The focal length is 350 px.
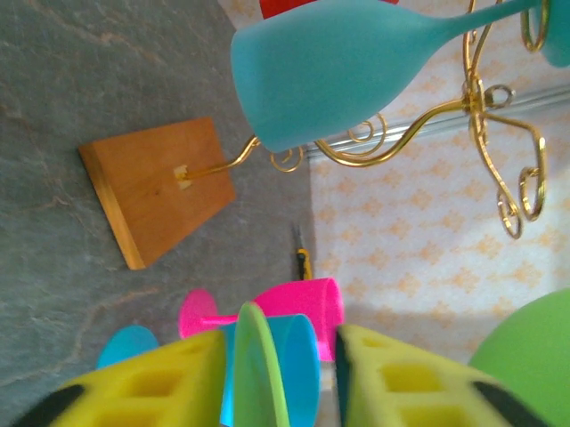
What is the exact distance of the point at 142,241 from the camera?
325 millimetres

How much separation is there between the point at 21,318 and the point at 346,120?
0.253m

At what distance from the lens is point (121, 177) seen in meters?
0.313

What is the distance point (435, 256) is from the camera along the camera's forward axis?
32.84 inches

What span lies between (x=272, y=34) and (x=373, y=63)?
59 mm

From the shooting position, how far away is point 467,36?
28.2 cm

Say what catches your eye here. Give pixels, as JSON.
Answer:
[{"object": "green foot disc", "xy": [259, 374]}, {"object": "teal glass", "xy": [338, 67]}]

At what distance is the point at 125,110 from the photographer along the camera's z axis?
1.174 feet

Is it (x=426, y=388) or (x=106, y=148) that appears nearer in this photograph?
(x=426, y=388)

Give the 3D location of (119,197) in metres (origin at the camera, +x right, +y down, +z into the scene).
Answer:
(-0.142, -0.014, 0.308)

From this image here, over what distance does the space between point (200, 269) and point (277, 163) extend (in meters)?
0.356

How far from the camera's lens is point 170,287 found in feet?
1.255

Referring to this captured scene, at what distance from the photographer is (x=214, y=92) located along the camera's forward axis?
1.784ft

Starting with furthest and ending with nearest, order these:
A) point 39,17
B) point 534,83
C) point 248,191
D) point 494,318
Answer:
1. point 534,83
2. point 494,318
3. point 248,191
4. point 39,17

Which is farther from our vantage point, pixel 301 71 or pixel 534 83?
pixel 534 83

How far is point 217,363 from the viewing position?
0.239 feet

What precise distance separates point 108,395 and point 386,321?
0.845 metres

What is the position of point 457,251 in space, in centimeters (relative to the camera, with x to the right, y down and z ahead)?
(41.5, 8.7, 81.9)
